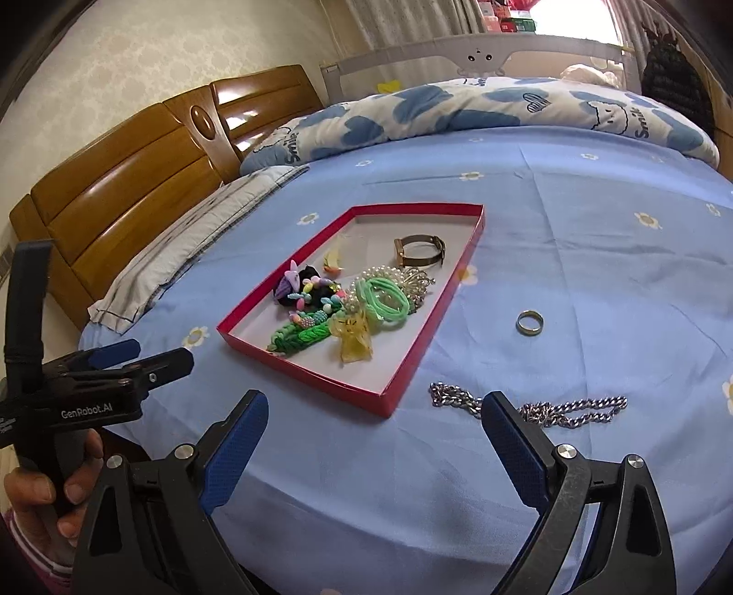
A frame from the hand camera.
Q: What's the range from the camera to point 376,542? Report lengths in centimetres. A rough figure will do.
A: 12 cm
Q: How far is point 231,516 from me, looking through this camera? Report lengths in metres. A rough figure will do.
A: 0.14 m
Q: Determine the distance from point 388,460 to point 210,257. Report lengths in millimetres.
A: 575 mm
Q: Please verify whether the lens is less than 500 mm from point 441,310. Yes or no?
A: Yes
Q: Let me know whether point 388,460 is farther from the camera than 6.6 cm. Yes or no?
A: Yes
